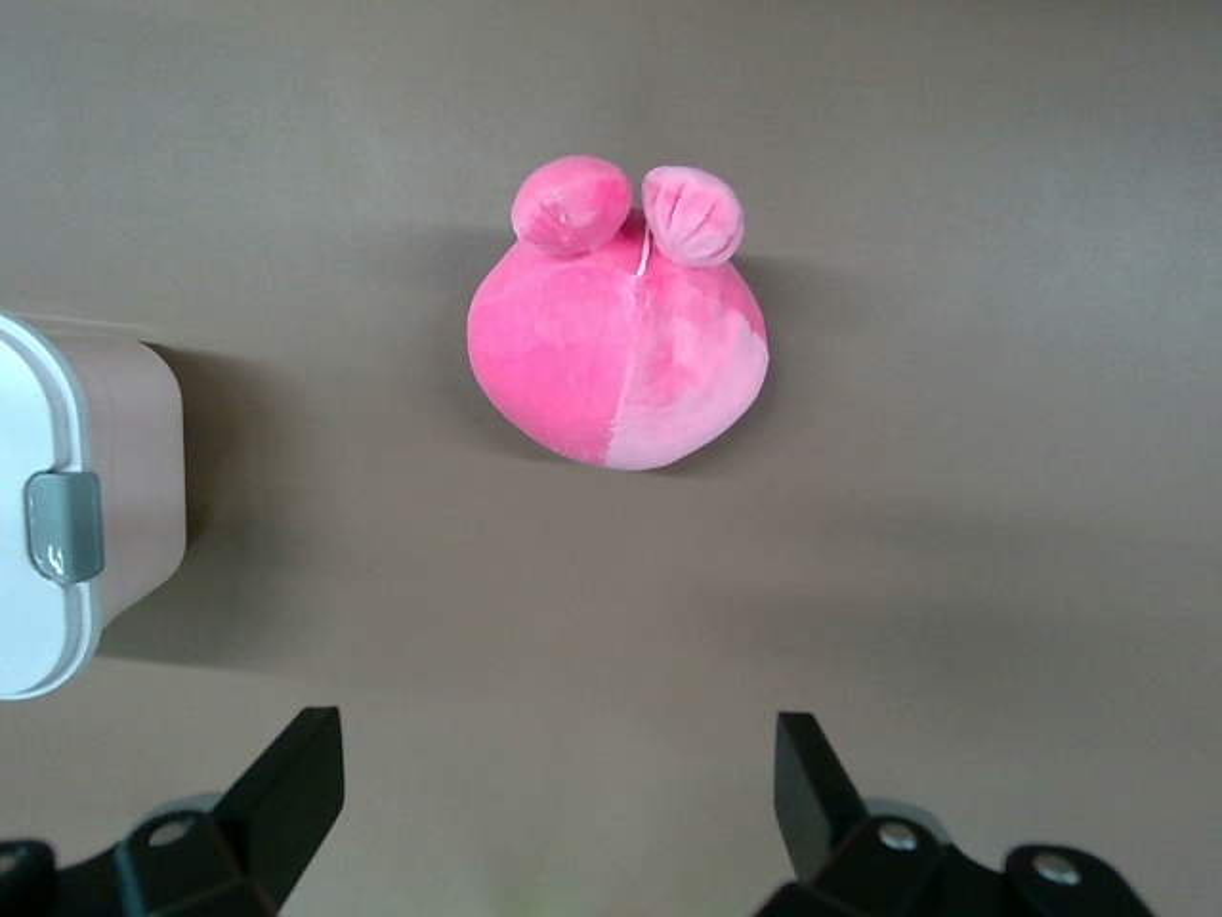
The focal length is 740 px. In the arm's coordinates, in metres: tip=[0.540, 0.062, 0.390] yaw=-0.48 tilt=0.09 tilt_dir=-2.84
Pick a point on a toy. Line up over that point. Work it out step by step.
Toy: at (617, 342)
Going straight down, the gripper lands at: (623, 472)
Error right in the picture ~ 0.000 m
Error up in the picture ~ 0.081 m
Picture right, in the arm's axes = (cos(yaw), sin(yaw)) = (cos(-0.48), sin(-0.48)) = (0.887, -0.462)
Picture up, in the arm's axes = (-sin(yaw), cos(yaw)) = (0.462, 0.887)
Move = error right * picture right + error up * picture up = 0.000 * (0.887, -0.462) + 0.081 * (0.462, 0.887) = (0.037, 0.072) m
New position = tip + move = (0.540, 0.062) + (0.037, 0.072) = (0.577, 0.134) m
Distance to move = sqrt(0.037**2 + 0.072**2) = 0.081 m
Lined up before the move (within 0.02 m)? 0.081 >= 0.02, so no
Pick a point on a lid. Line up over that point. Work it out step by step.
Lid: at (52, 562)
Going straight down, the gripper lands at: (623, 472)
Error right in the picture ~ -0.323 m
Error up in the picture ~ -0.038 m
Picture right, in the arm's axes = (cos(yaw), sin(yaw)) = (cos(-0.48), sin(-0.48)) = (0.887, -0.462)
Picture up, in the arm's axes = (-sin(yaw), cos(yaw)) = (0.462, 0.887)
Move = error right * picture right + error up * picture up = -0.323 * (0.887, -0.462) + (-0.038) * (0.462, 0.887) = (-0.304, 0.116) m
New position = tip + move = (0.540, 0.062) + (-0.304, 0.116) = (0.236, 0.178) m
Distance to move = sqrt((-0.304)**2 + 0.116**2) = 0.325 m
Lined up before the move (within 0.02 m)? 0.325 >= 0.02, so no
